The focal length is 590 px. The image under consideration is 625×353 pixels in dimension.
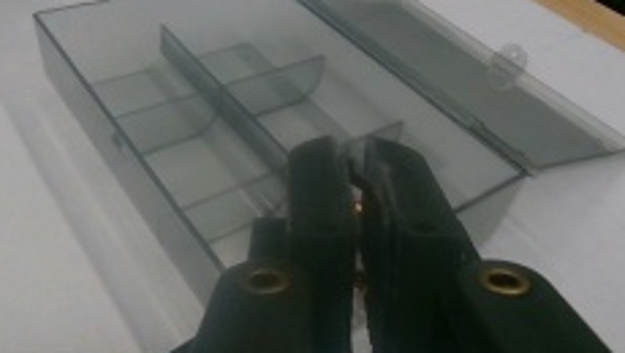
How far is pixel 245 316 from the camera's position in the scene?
66 millimetres

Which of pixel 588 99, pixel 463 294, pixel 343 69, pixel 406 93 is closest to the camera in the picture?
pixel 463 294

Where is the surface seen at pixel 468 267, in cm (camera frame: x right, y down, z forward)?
(2.0, 1.1, 7.4)

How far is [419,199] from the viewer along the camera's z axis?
8.6 centimetres

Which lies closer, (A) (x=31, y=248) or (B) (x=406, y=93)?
(A) (x=31, y=248)

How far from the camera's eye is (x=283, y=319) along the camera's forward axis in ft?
0.214

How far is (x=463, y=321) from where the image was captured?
6.8 centimetres

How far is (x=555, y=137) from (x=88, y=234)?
239mm

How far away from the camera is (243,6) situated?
323 mm

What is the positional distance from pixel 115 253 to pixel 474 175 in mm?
145

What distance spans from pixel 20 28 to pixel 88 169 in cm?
12.6

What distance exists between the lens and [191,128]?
0.273 m

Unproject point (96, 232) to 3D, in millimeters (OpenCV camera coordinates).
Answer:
(-85, 22, 231)

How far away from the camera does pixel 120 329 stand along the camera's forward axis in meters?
0.202

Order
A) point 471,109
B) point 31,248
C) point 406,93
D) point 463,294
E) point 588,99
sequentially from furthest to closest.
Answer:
1. point 588,99
2. point 471,109
3. point 406,93
4. point 31,248
5. point 463,294

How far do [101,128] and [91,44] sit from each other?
72 millimetres

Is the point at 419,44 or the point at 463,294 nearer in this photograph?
the point at 463,294

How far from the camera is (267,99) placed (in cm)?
29.0

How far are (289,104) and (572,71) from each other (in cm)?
18.9

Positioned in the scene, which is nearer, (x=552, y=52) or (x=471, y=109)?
(x=471, y=109)

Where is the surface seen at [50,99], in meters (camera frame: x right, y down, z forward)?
(-0.128, -0.038, 0.284)

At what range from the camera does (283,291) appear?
0.229ft

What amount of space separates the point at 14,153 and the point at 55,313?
88 millimetres
